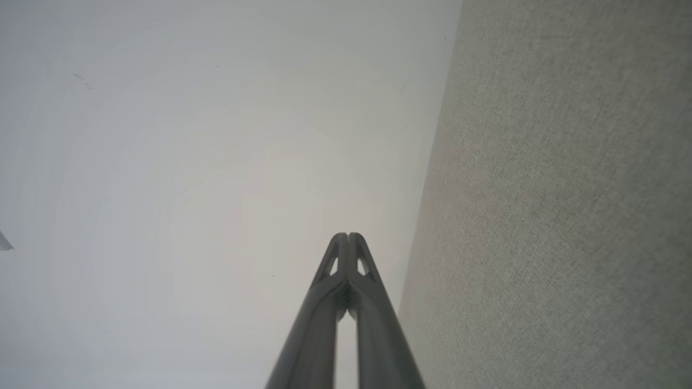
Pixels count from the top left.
Q1. which is nearer, the surface at (646, 202) or the surface at (589, 236)
A1. The surface at (646, 202).

Q2. From where this photo was taken, how far away is the surface at (537, 84)?
A2. Approx. 176 millimeters.

Q3. Tell me the distance between the camera and the surface at (640, 276).
A3. Approx. 113 millimeters.

Q4. How far from the camera would you say the surface at (574, 235) is?
A4. Approx. 147 millimeters.

Q5. The surface at (442, 260) — depth?
A5. Approx. 325 millimeters.

